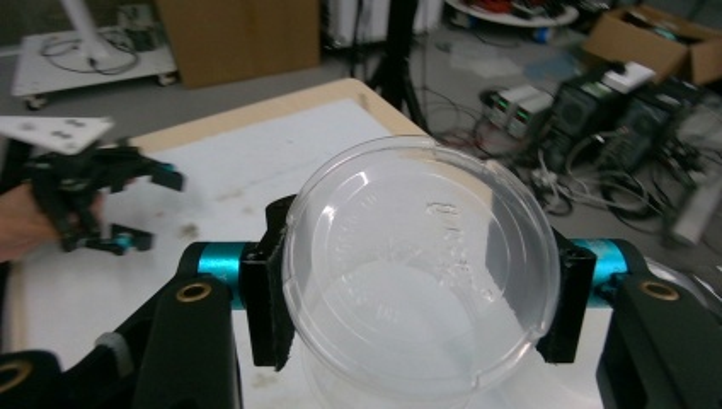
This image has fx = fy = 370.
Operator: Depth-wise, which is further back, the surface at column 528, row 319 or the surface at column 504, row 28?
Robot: The surface at column 504, row 28.
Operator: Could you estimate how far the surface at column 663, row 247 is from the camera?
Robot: 1.32m.
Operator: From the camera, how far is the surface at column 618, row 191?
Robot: 1.49m.
